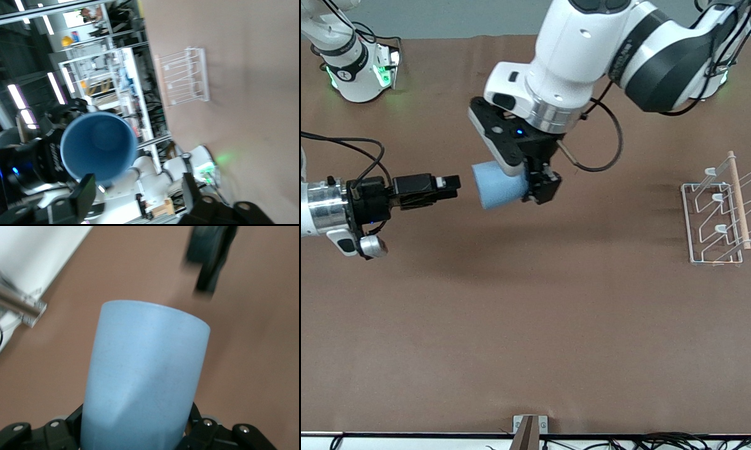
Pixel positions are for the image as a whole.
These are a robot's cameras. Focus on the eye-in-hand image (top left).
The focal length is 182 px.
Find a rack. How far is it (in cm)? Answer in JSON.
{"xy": [184, 77], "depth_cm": 98.7}
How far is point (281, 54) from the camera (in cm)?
42.7
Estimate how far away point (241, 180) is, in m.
0.765
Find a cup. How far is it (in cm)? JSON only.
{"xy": [97, 147], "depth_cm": 21.7}
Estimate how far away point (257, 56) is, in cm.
49.6
